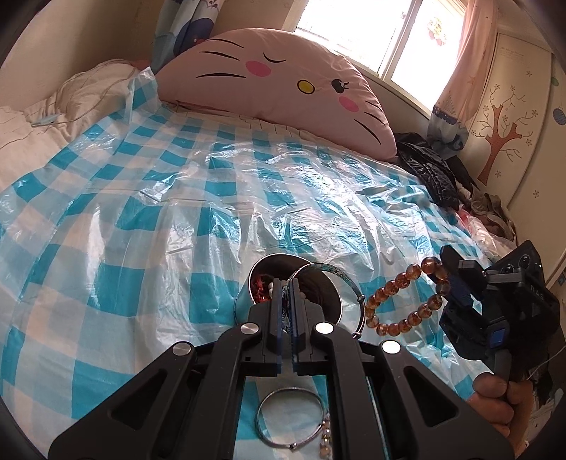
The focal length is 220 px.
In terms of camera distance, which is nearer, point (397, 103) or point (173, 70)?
point (173, 70)

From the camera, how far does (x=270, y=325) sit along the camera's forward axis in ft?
0.274

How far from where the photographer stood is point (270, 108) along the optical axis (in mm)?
741

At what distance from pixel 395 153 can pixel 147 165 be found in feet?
3.339

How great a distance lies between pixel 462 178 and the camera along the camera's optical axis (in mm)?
1028

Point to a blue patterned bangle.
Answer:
(331, 295)

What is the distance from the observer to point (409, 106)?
1.026m

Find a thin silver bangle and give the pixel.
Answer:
[290,419]

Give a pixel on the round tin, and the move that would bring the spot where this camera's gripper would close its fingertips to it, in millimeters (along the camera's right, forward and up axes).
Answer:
(244, 301), offset (-32, 55, -28)

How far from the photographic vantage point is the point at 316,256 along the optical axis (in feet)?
1.014

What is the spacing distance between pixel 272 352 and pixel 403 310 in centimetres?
27.9

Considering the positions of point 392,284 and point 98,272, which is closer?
point 392,284

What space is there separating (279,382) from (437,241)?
56.9 centimetres

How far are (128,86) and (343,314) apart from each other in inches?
27.02

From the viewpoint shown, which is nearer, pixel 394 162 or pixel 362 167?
pixel 362 167

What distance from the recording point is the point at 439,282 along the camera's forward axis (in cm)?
12.1

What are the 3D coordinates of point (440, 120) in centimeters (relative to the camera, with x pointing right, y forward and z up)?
(100.9, 97.0, 69.9)

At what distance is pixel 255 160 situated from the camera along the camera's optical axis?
0.530m

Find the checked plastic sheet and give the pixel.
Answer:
(142,198)

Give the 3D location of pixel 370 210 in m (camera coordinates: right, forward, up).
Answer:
(0.232, 0.533, 0.053)

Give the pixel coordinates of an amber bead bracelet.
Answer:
[407, 301]

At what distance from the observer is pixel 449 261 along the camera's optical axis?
4.43 inches
